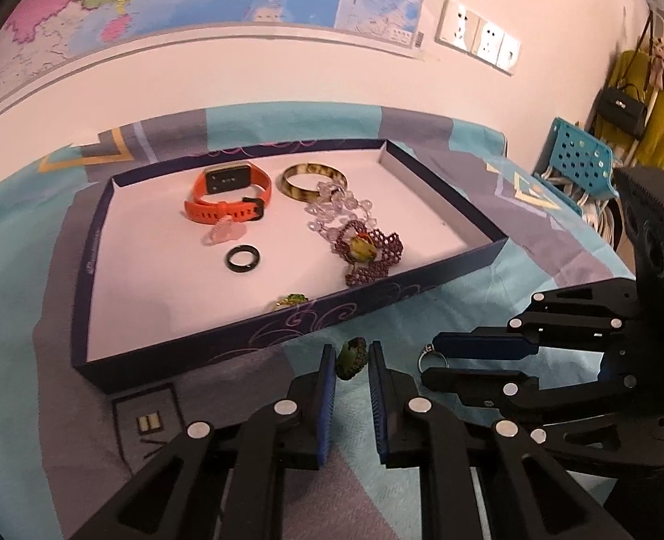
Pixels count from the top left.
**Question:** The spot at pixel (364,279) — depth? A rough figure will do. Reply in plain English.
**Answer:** About 0.18 metres.

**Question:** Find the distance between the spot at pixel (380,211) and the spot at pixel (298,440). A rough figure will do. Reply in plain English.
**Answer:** It's about 0.21 metres.

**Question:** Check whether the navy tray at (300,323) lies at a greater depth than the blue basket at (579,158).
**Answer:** no

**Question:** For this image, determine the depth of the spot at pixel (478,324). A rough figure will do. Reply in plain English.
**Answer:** 0.17 metres.

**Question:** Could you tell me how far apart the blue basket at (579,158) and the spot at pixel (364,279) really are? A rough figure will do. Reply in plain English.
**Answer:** Close to 0.88 metres.

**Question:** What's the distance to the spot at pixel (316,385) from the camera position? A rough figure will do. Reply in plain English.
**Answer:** It's roughly 0.09 metres from the lens.

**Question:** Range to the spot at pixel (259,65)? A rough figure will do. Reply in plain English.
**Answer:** Its depth is about 0.28 metres.

